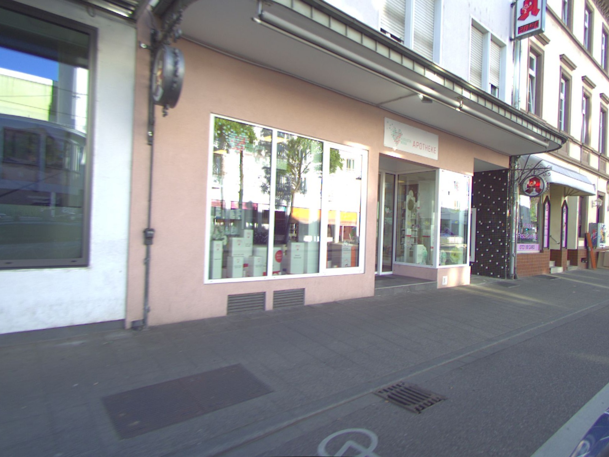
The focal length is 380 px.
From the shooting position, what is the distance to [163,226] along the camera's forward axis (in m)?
4.79

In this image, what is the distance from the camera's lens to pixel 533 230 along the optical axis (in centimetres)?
1279

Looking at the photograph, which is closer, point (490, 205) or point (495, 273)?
point (495, 273)

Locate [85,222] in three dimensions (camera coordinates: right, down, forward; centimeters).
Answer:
(-244, -6, 427)

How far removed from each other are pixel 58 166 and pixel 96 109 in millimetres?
805

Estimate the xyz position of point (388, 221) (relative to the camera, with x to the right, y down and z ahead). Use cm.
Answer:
(214, -18, 957)

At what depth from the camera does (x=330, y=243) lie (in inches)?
308

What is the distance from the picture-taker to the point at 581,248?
15.1 m

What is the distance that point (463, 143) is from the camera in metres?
9.22

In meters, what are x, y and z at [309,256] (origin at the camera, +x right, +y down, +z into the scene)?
(0.10, 0.46, 6.40)

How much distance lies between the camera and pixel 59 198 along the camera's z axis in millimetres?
4363

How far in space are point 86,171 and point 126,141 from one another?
0.57 m

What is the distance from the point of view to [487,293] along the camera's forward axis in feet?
27.5

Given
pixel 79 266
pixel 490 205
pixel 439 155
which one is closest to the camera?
pixel 79 266

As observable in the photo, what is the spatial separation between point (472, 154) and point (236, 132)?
22.0 feet

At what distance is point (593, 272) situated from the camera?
13454mm

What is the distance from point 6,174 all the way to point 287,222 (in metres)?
3.79

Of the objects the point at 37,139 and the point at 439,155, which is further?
the point at 439,155

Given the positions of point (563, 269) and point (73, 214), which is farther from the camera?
point (563, 269)

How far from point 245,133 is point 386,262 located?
5.74m

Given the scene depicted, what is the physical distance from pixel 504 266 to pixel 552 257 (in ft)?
11.2

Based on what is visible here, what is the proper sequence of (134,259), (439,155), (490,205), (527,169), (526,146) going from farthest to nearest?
(490,205) > (527,169) > (526,146) > (439,155) > (134,259)

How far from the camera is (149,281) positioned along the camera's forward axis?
15.1 ft
